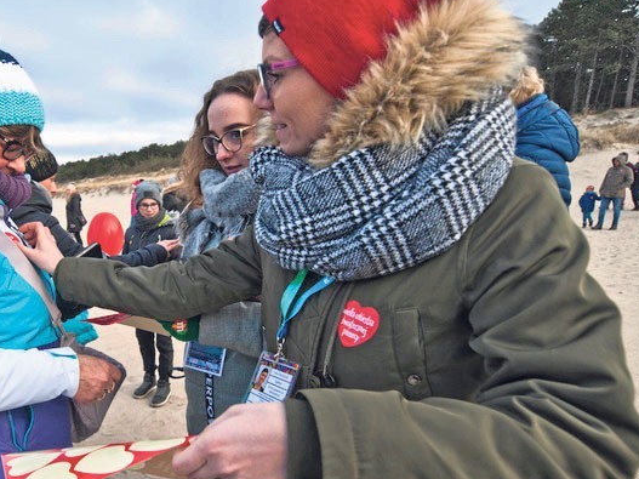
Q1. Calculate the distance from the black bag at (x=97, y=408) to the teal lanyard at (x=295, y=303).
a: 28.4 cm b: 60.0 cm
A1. b: 60.0 cm

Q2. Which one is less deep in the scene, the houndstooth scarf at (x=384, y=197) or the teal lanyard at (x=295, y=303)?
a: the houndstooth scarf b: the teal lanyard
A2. a: the houndstooth scarf

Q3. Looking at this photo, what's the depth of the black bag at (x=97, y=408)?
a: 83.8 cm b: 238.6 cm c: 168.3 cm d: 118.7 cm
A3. d: 118.7 cm

